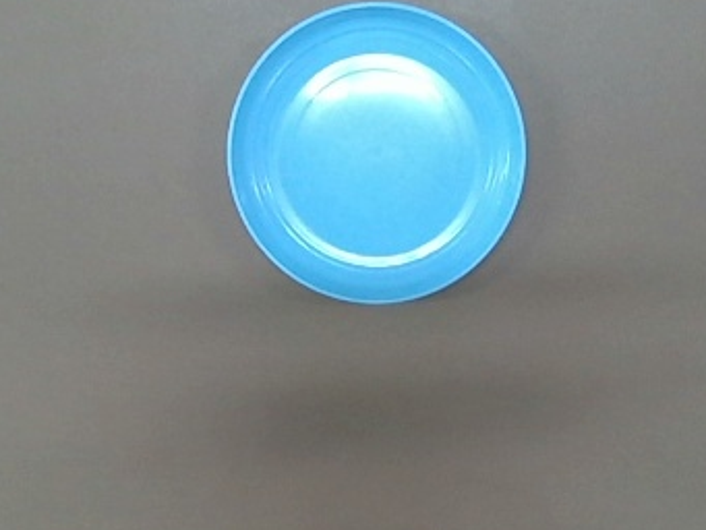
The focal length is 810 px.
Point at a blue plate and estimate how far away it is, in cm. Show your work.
Position in the image: (377, 145)
Endpoints: (376, 3), (376, 303)
Size in the image = 303 - 3 = 300 px
Real size ≈ 19.7 cm
Depth = focal length * real size / size in the image = 810 * 19.7 / 300 = 53.2 cm
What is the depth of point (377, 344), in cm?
58.3
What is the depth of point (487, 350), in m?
0.578
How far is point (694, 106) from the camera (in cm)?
53.3
